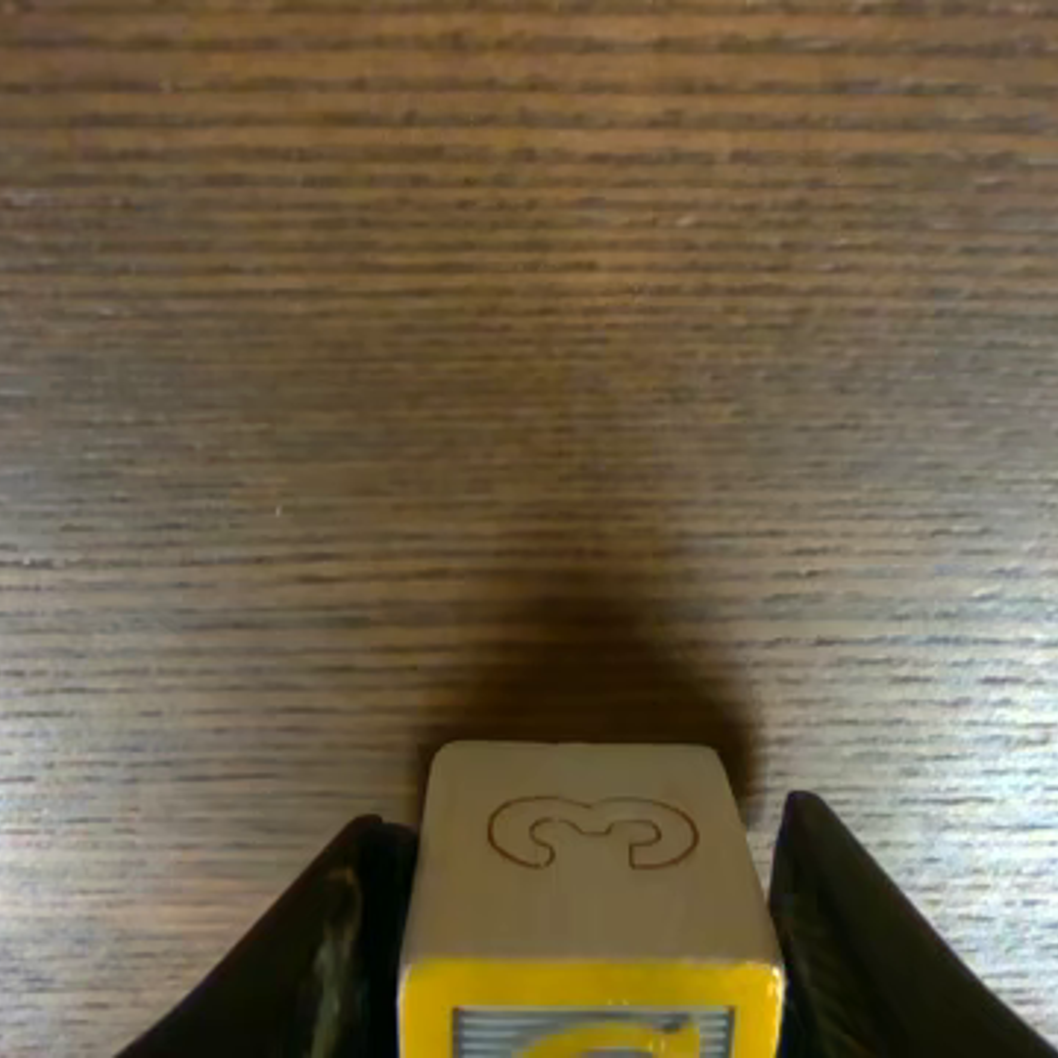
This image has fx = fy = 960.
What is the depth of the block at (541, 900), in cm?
8.0
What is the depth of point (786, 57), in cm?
7.8
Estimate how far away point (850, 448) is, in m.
0.089
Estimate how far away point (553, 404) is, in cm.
8.8
